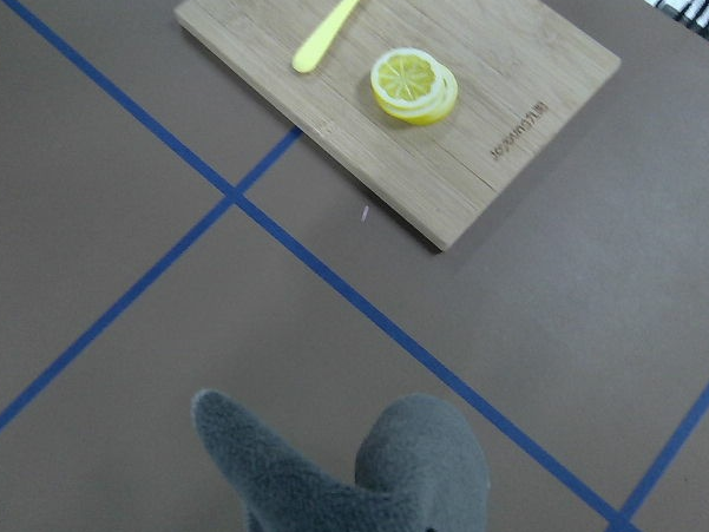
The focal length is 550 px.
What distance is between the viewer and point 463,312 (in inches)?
17.09

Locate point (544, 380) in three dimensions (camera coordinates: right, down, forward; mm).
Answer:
(147, 88, 420)

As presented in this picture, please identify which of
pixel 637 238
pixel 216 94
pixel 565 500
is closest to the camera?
pixel 565 500

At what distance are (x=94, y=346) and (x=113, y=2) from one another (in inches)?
12.69

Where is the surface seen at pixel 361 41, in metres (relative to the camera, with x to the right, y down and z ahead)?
(0.006, -0.199, 0.482)

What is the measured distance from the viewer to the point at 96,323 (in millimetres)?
433

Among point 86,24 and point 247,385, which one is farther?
point 86,24

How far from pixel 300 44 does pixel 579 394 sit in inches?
14.74

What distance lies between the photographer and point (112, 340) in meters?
0.429

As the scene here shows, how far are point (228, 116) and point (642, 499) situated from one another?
17.72 inches

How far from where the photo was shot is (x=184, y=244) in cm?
45.0

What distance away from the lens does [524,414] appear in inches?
16.29

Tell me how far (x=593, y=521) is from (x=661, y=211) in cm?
25.4

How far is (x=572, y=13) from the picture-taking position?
0.507 metres

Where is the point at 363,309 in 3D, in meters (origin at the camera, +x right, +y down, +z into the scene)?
(0.008, 0.035, 0.435)

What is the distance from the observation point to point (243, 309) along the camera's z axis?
435mm

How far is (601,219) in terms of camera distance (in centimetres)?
45.4

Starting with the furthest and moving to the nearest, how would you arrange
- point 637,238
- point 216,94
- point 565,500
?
1. point 216,94
2. point 637,238
3. point 565,500

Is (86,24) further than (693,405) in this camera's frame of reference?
Yes

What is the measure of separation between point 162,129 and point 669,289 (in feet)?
1.465

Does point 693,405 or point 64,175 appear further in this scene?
point 64,175

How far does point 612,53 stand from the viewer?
48.0cm

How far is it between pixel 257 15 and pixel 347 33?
83 millimetres
